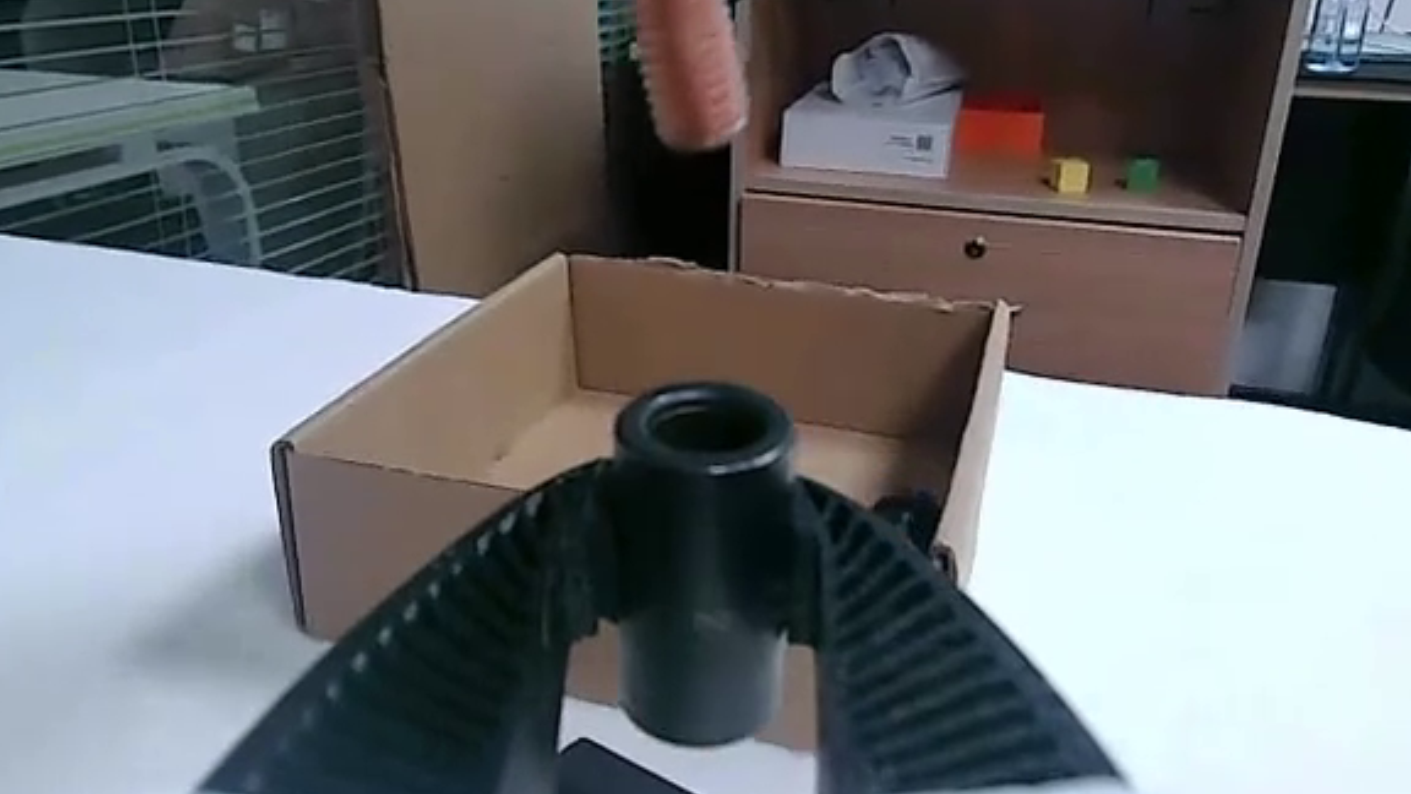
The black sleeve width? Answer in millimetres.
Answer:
18
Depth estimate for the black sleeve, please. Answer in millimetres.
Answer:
117
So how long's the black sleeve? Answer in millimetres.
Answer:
40
